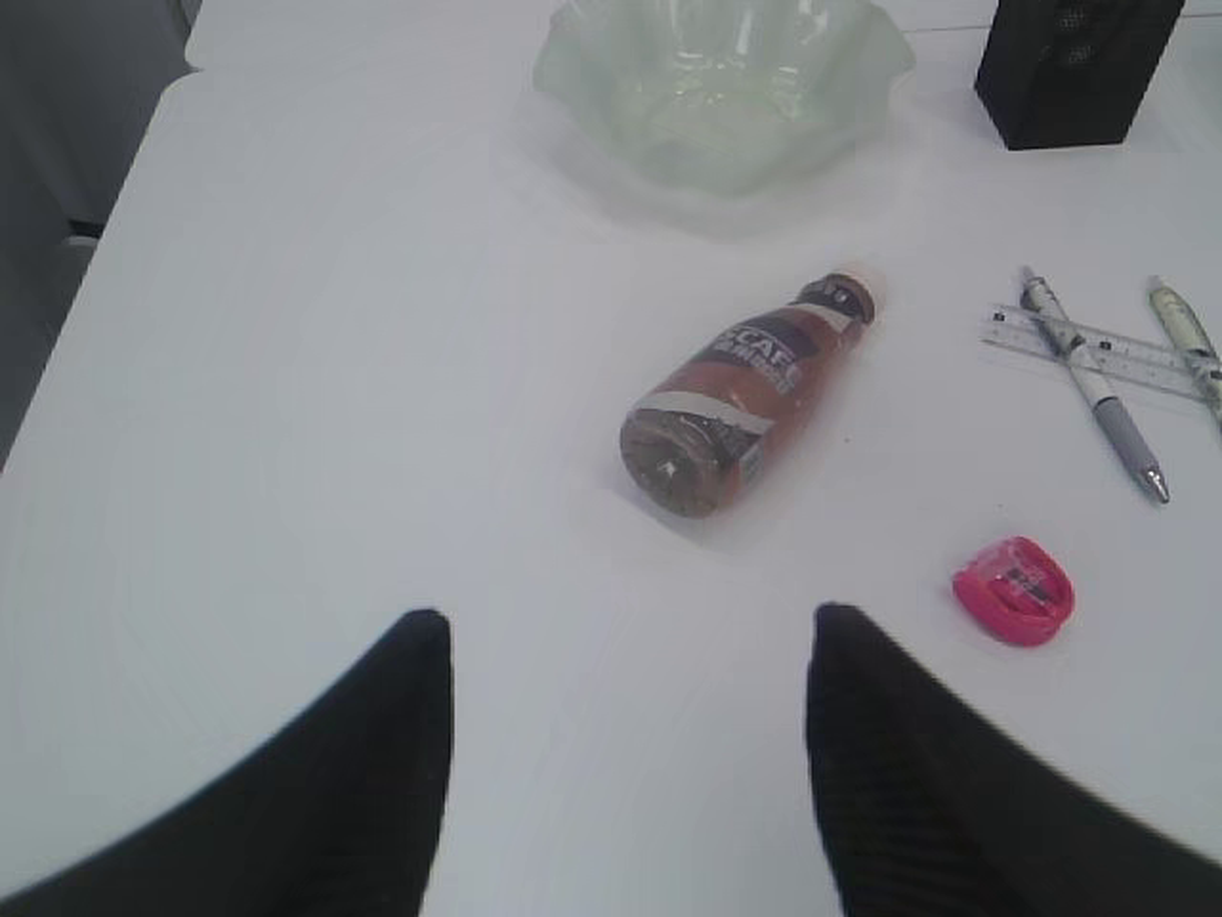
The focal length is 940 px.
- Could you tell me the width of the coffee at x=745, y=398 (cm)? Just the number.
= 5.5
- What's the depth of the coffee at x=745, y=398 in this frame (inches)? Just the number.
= 15.1
